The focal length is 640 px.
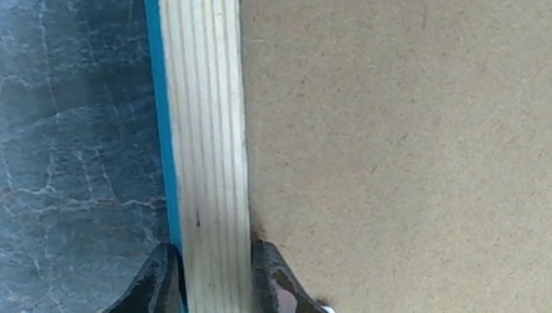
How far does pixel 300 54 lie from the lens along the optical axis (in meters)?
0.142

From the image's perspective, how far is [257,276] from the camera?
129mm

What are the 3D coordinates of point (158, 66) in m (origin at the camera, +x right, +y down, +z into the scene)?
(-0.024, -0.018, 0.129)

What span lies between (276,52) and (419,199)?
0.184 feet

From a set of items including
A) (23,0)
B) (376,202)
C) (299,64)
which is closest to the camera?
(23,0)

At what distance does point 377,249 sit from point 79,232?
7.6 centimetres

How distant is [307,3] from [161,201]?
55 millimetres

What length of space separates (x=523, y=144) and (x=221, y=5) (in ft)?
0.289

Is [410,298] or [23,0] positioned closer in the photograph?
[23,0]

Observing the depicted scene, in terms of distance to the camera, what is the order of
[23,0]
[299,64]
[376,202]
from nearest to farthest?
[23,0], [299,64], [376,202]

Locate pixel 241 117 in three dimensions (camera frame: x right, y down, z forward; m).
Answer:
(-0.008, -0.008, 0.139)

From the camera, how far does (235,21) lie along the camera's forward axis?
0.133 m

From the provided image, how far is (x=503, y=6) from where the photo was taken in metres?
0.153

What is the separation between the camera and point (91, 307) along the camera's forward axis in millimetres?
152

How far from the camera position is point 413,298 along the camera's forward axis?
178mm

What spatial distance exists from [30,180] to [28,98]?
0.73 inches

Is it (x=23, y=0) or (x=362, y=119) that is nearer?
(x=23, y=0)

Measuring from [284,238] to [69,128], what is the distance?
59mm

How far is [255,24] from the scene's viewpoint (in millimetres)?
136

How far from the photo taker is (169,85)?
128 mm

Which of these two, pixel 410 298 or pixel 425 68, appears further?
pixel 410 298

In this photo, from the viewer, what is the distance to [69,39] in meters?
0.127

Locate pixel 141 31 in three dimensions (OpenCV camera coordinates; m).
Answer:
(-0.028, -0.026, 0.131)
